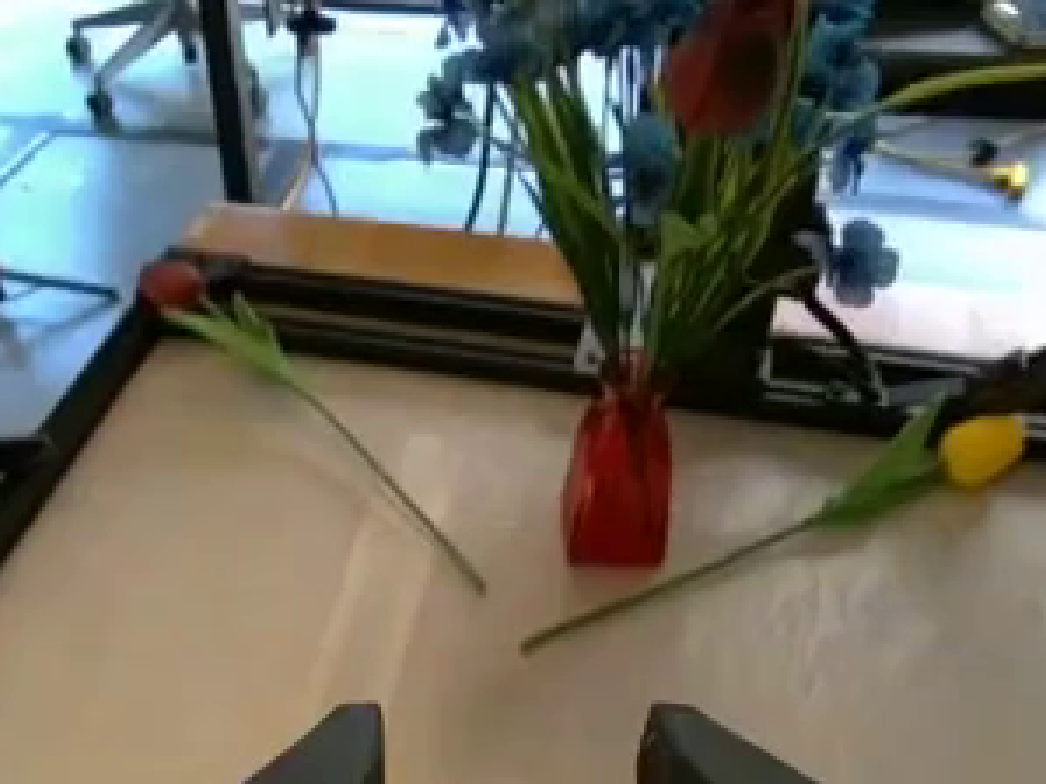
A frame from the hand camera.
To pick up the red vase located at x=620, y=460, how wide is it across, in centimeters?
About 5.0 centimeters
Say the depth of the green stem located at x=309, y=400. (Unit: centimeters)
About 71.0 centimeters
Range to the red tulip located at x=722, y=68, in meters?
About 0.338 meters
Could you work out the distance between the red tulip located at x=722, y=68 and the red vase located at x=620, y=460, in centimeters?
About 24.4 centimeters
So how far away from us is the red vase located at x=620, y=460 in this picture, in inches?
About 22.1 inches
